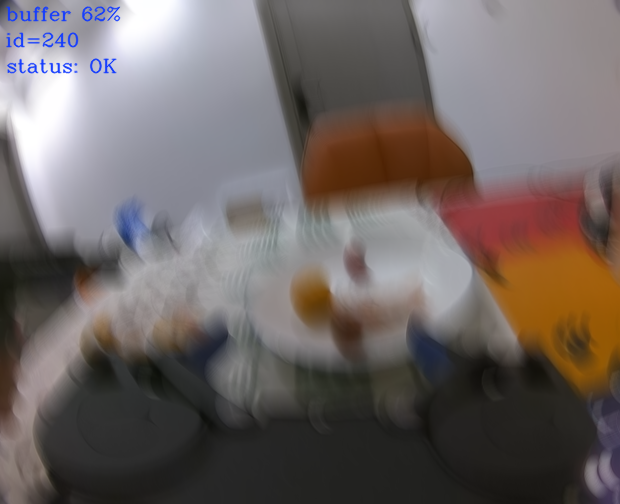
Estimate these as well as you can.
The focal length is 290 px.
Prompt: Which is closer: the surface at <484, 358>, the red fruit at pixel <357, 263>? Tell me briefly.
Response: Going with the surface at <484, 358>.

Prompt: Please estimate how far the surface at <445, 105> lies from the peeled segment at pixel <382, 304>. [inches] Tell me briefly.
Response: roughly 60.9 inches

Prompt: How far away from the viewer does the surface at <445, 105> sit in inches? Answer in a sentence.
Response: The surface at <445, 105> sits about 52.5 inches away.

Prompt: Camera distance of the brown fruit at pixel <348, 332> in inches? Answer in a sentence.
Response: The camera is 8.6 inches from the brown fruit at pixel <348, 332>.

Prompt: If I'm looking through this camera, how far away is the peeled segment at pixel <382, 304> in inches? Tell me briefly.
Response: Roughly 9.0 inches.

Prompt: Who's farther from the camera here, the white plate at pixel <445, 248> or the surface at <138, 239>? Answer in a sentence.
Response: The surface at <138, 239> is further.

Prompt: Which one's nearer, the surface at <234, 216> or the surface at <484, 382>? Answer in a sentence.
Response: The surface at <484, 382> is nearer.

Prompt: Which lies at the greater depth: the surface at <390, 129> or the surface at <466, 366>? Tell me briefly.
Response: The surface at <390, 129>.

